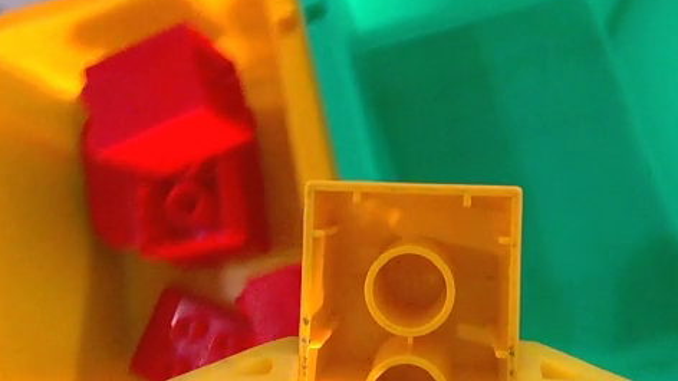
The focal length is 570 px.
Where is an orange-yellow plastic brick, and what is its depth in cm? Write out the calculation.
Pixel: (410, 312)
Edge pixels: (302, 338), (515, 344)
Apparent span = √((515 - 302)² + (344 - 338)²) = 213 px
Physical span ≈ 3.0 cm
Distance from the camera = focal length · physical span / apparent span = 570 · 3.0 / 213 = 8.0 cm
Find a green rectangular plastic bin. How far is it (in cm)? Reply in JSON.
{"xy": [527, 22], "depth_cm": 24.1}
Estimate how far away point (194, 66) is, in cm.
16.7
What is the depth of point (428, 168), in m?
0.23
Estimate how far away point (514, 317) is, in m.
0.08
